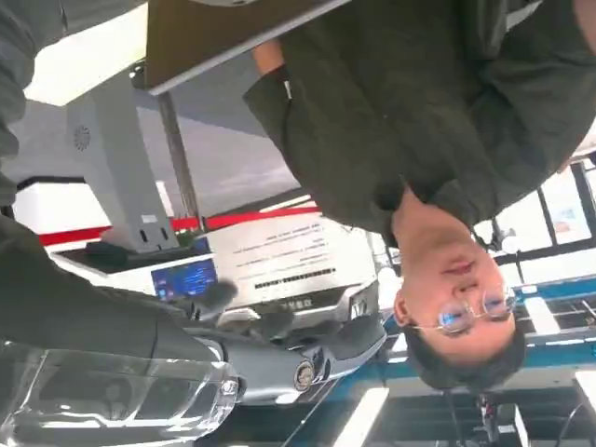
[request] quick check: the surface at (50, 200) or the surface at (278, 260) closer to cam?
A: the surface at (50, 200)
B: the surface at (278, 260)
[reply] A
[request] please estimate depth for the surface at (117, 179)
A: 138 centimetres
B: 66 centimetres
[reply] A
[request] Estimate how far from the lens the surface at (131, 127) is.
A: 76 centimetres
B: 38 centimetres
C: 19 centimetres
D: 149 centimetres
[reply] D
[request] What distance separates the surface at (280, 88) from the camera?
A: 132 centimetres
B: 37 centimetres
C: 70 centimetres
D: 247 centimetres
[reply] C
[request] how far between the surface at (117, 179) and the surface at (50, 200)
A: 205 centimetres
B: 323 centimetres
[reply] A
